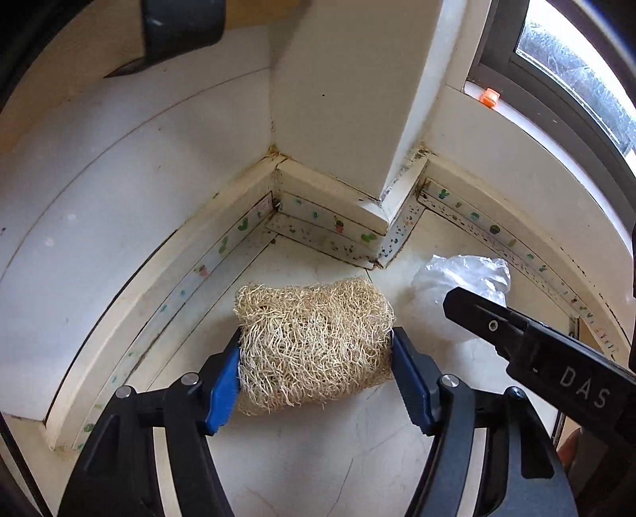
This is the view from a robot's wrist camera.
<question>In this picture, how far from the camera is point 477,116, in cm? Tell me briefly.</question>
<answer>The range from the camera to point 477,116 is 14.0 centimeters.</answer>
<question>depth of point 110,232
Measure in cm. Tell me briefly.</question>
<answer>From the viewpoint of this photo, point 110,232 is 8.4 centimeters away.</answer>
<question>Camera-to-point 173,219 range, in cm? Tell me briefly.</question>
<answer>The z-distance from the camera to point 173,219 is 12.0 centimeters.</answer>
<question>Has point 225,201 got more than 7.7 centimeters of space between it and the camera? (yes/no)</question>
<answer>Yes.</answer>
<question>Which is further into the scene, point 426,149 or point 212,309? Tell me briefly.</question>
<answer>Comparing point 212,309 and point 426,149, the more distant object is point 426,149.</answer>
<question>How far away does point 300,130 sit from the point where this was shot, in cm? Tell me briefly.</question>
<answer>The distance from the camera to point 300,130 is 14.1 centimeters.</answer>
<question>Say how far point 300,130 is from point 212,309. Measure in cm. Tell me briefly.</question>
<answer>The vector from point 300,130 to point 212,309 has a length of 12.9 centimeters.</answer>
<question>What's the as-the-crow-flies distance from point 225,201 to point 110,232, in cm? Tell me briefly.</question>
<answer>The vector from point 225,201 to point 110,232 has a length of 7.7 centimeters.</answer>
